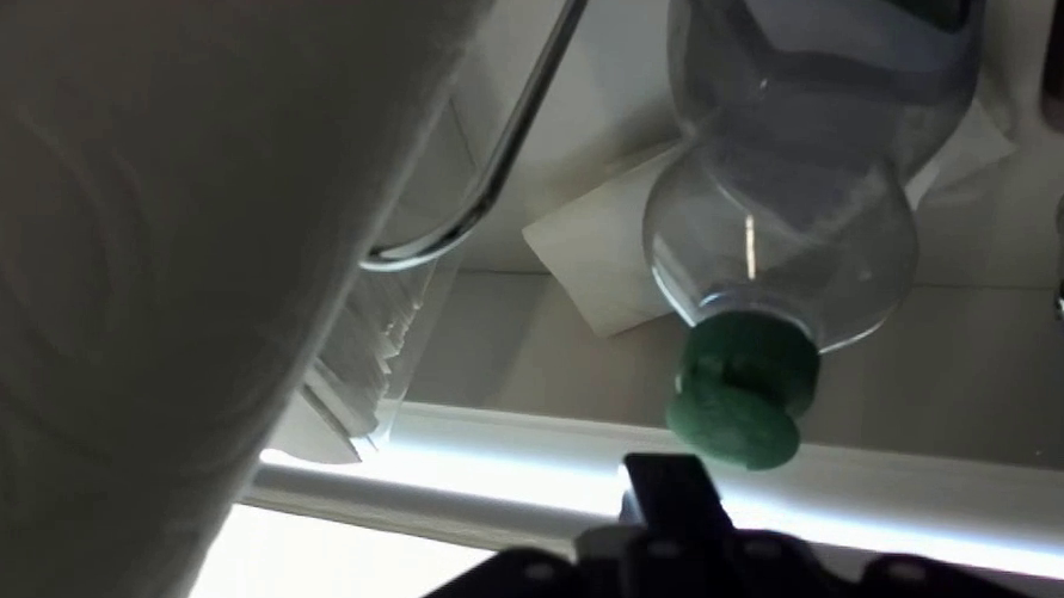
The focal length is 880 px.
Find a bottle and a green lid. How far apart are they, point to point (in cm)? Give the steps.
Bottle: at (820, 71), depth ≈ 21.2 cm
Green lid: at (746, 381), depth ≈ 18.5 cm
Offset in the image plane ≈ 8.0 cm
Depth offset = 21.2 - 18.5 = 2.7 cm
Total distance = √(offset in the image plane² + depth offset²) = √(8.0² + 2.7²) = 8.4 cm
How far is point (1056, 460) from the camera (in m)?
0.401
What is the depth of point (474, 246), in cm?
56.0
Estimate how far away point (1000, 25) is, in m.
0.338
